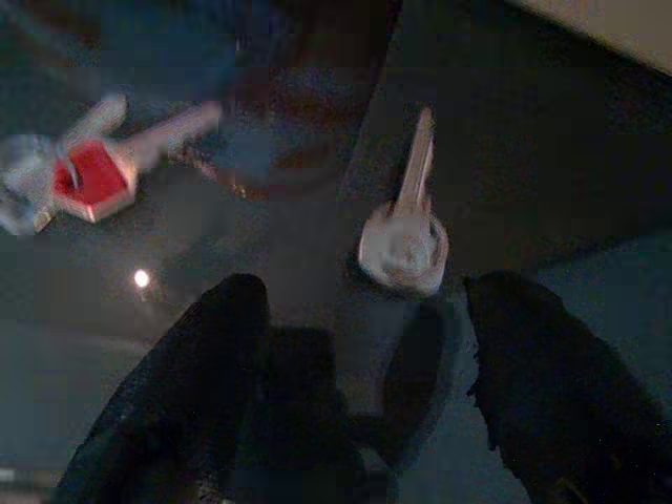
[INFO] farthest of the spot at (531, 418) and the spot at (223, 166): the spot at (223, 166)
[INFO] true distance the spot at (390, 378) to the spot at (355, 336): 0.015 m
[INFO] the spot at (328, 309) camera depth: 0.122 m
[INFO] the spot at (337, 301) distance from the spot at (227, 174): 0.054 m
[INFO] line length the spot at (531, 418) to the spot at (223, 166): 0.109 m
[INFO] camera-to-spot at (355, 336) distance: 0.120 m
